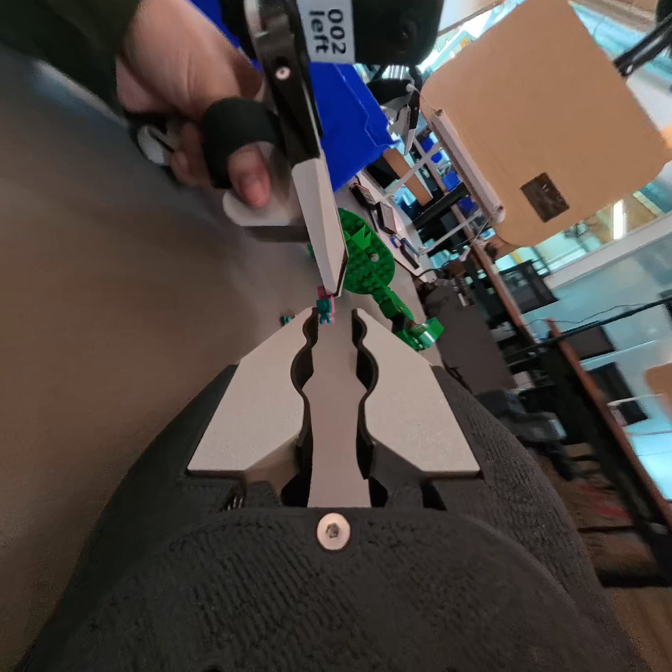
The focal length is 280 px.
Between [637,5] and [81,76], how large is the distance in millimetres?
6355

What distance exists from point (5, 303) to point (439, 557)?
0.500 feet

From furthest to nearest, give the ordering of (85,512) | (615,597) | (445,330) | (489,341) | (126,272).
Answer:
(615,597)
(445,330)
(489,341)
(126,272)
(85,512)

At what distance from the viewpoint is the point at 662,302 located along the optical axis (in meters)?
1.143

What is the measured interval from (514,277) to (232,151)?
9.070 feet

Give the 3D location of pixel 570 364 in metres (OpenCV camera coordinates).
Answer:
(1.107, 0.135, 1.330)

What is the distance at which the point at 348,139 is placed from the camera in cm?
28.9

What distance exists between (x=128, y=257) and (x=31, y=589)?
5.02 inches

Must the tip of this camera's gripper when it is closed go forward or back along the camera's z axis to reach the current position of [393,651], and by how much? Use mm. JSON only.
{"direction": "back", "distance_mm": 115}

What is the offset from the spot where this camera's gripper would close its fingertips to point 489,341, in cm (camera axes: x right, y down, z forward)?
(28.2, 2.3, 36.4)

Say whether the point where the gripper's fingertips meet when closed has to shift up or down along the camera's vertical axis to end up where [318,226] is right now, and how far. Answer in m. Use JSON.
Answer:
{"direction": "up", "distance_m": 0.042}

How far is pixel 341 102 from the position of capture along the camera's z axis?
271 millimetres

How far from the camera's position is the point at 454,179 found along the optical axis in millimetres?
2336

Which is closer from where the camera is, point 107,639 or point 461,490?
point 107,639

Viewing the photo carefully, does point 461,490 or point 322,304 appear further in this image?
point 322,304

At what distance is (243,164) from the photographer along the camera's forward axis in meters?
0.138

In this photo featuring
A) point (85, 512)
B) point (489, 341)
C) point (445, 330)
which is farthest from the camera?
point (445, 330)

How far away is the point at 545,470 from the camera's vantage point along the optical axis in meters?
2.862

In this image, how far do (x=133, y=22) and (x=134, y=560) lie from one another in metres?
0.205

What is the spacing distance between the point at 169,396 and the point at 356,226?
19.5 centimetres

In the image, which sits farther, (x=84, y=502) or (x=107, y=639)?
(x=84, y=502)

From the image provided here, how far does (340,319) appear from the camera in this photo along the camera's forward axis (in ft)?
0.872

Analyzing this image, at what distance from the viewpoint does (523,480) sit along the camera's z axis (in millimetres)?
62

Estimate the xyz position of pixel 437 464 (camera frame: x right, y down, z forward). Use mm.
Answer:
(23, 30, 65)

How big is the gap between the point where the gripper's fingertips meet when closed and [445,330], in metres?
0.454

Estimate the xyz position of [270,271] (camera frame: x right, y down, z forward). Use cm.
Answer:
(-5.1, -5.1, 22.1)

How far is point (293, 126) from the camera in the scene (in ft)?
0.434
